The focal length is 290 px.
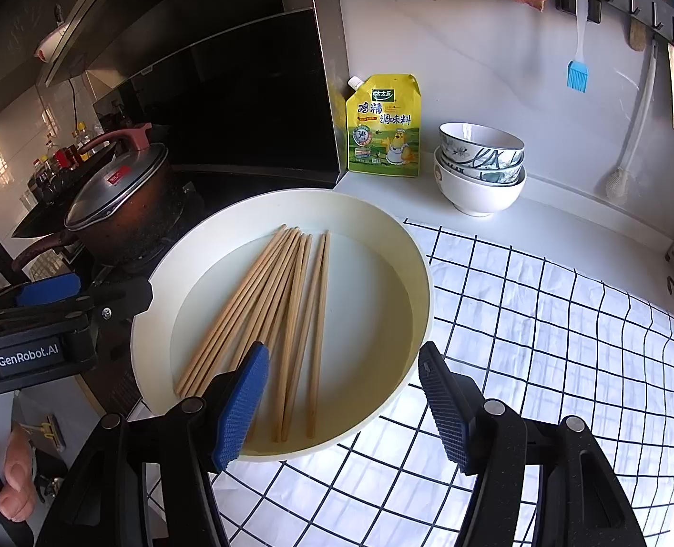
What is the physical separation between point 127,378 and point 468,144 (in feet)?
1.629

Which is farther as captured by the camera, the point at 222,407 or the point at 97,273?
the point at 97,273

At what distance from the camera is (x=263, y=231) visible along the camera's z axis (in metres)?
0.368

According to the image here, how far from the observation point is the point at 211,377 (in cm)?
25.2

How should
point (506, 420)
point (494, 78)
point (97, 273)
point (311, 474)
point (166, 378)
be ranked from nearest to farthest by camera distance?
point (506, 420), point (311, 474), point (166, 378), point (494, 78), point (97, 273)

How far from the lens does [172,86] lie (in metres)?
0.459

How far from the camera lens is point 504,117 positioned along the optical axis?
345mm

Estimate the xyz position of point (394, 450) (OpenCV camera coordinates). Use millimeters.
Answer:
(49, 151, 214)

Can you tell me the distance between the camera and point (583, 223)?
360 mm

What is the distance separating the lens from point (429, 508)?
0.175 metres

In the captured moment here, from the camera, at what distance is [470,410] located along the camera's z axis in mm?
70

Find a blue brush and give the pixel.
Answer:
(578, 71)

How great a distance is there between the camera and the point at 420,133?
16.69 inches

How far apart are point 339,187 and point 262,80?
0.226 m

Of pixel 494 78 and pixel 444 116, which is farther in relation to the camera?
pixel 444 116

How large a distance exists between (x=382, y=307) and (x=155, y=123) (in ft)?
2.314

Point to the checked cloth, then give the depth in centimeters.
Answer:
(556,328), 25.9 centimeters

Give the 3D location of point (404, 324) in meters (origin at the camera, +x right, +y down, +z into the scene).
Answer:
(0.064, 0.048, 0.269)

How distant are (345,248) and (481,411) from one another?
28.1 centimetres
